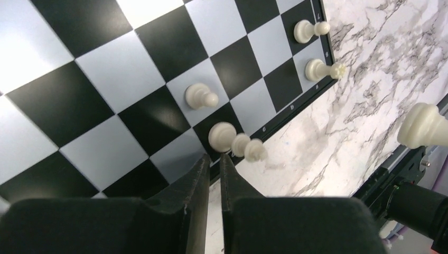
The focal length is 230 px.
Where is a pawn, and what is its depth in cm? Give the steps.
Location: (201, 98)
Opposite edges: (199, 83), (203, 107)
Apparent size = sqrt((203 - 199)**2 + (107 - 83)**2) = 24 px
Physical size ~ 1.5 cm
Depth = focal length * physical size / apparent size = 230 * 1.5 / 24 = 14.4 cm
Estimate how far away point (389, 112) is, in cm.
30.4
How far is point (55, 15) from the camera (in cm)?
10.0
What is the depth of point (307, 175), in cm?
24.6
